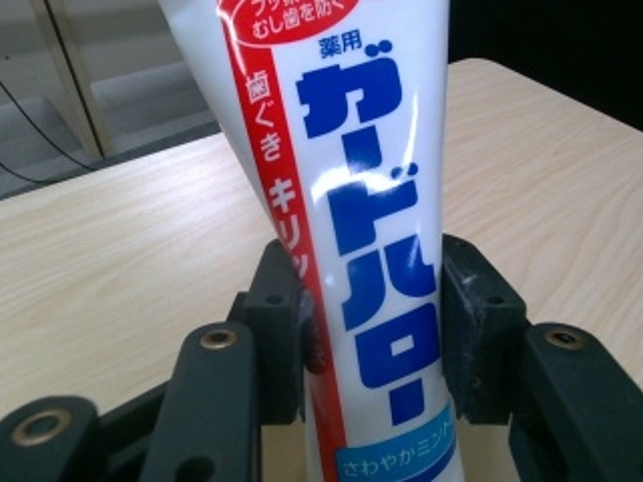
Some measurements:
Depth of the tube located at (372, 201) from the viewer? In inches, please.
About 3 inches.
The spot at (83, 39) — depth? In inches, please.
About 46 inches.
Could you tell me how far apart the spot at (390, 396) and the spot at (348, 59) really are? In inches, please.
About 3 inches.
